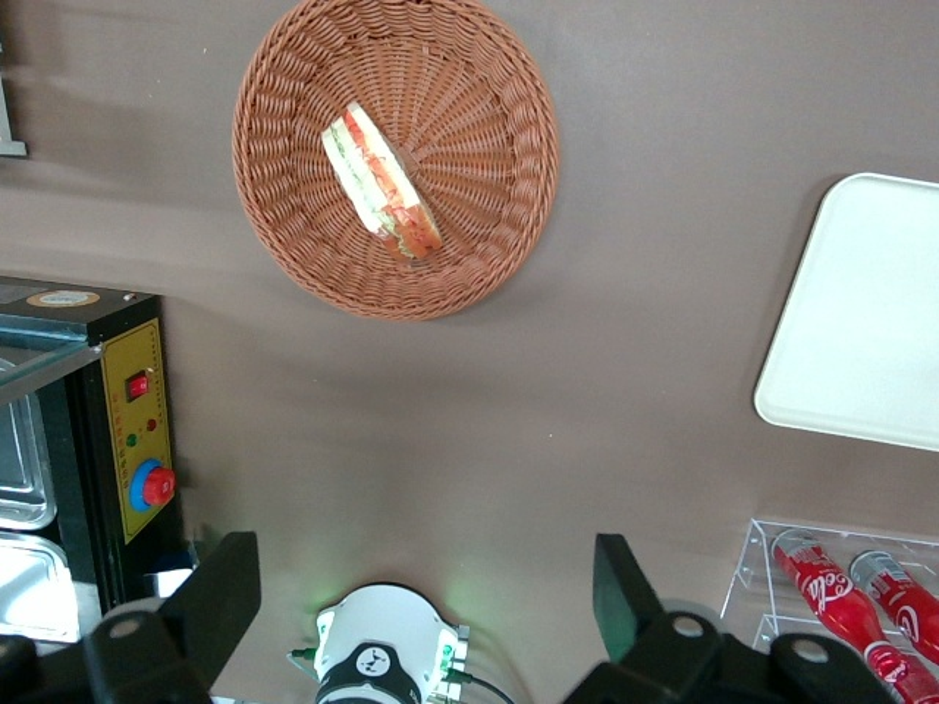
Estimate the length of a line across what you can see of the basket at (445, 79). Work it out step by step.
Real size ~ 29.1 cm
Edges: (234, 159), (558, 159)
Size in the image = 558 - 234 = 324 px
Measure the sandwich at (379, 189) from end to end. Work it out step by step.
Real size ~ 14.6 cm
Edges: (336, 119), (421, 258)
Size in the image = sqrt((421 - 336)**2 + (258 - 119)**2) = 163 px
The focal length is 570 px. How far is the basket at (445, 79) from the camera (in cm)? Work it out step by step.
Depth = focal length * real size / size in the image = 570 * 29.1 / 324 = 51.2 cm
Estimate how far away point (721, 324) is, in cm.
59.0
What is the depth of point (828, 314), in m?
0.576
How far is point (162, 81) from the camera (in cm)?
54.5
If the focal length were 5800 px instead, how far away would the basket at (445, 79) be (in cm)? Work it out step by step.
Depth = focal length * real size / size in the image = 5800 * 29.1 / 324 = 520.9 cm
